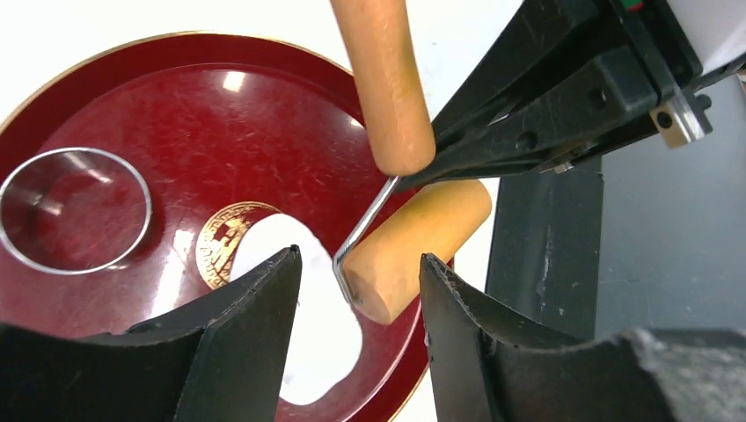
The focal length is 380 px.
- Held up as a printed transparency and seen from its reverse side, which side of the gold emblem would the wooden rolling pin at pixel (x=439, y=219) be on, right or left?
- Left
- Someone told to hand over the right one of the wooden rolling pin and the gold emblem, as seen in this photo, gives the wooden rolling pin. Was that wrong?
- No
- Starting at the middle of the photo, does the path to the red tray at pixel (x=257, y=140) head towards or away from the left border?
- Towards
